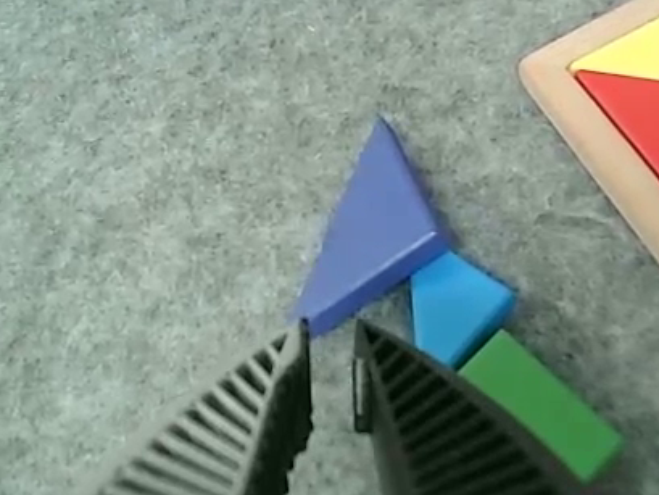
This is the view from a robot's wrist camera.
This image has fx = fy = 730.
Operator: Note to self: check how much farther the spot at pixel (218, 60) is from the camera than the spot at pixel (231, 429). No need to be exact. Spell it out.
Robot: One hundred forty-seven millimetres
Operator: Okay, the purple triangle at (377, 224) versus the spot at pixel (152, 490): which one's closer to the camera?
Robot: The spot at pixel (152, 490)
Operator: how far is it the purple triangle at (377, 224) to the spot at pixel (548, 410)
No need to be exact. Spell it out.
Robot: Sixty-two millimetres
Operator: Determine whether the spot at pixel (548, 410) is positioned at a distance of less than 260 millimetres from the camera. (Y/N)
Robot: Y
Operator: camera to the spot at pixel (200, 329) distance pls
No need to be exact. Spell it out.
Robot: Two hundred three millimetres
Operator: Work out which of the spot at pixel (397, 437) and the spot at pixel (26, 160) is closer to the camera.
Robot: The spot at pixel (397, 437)
